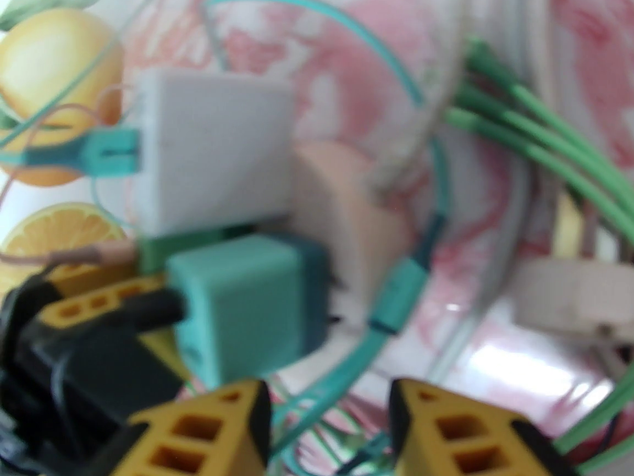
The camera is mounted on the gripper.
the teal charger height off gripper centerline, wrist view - Up 2.3 centimetres.
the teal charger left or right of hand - Left.
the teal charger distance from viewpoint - 9.6 centimetres.
